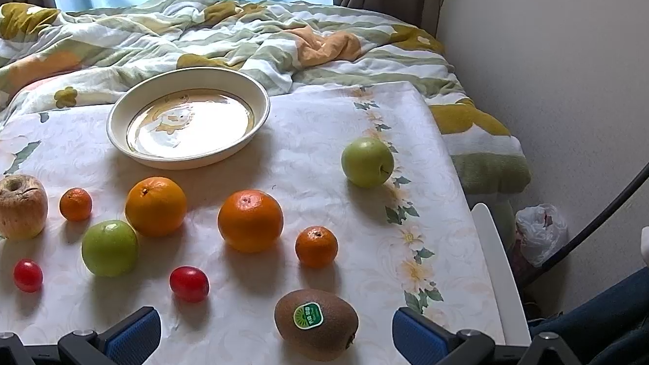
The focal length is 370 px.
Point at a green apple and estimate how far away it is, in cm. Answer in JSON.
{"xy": [367, 161], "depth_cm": 34.8}
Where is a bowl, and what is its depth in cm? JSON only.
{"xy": [191, 116], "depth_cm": 44.2}
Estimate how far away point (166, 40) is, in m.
0.906
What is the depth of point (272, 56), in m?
0.821
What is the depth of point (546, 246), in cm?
65.4
